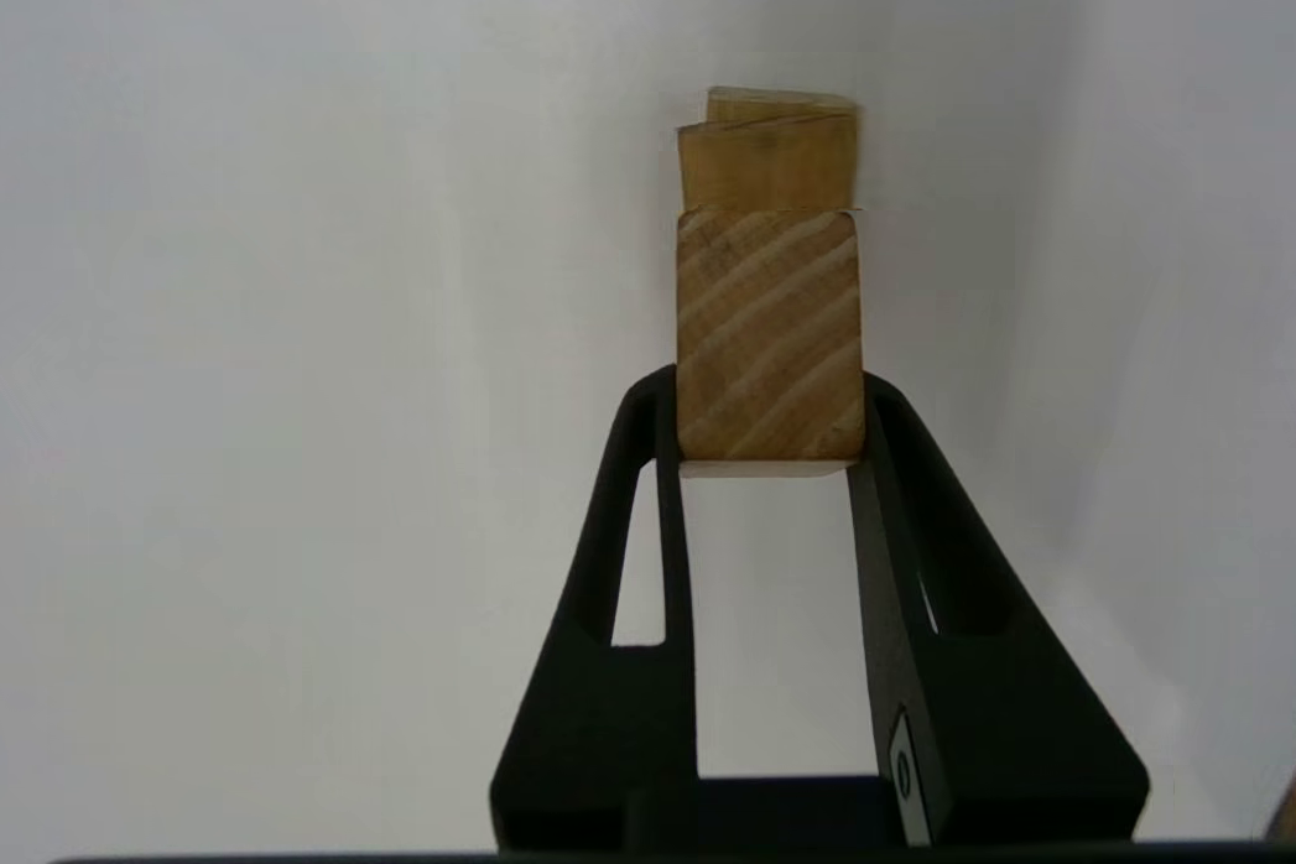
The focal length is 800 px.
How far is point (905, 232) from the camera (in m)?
0.183
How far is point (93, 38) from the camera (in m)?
0.172
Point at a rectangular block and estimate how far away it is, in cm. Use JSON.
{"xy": [755, 376], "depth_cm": 10.9}
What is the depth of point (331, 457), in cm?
21.9
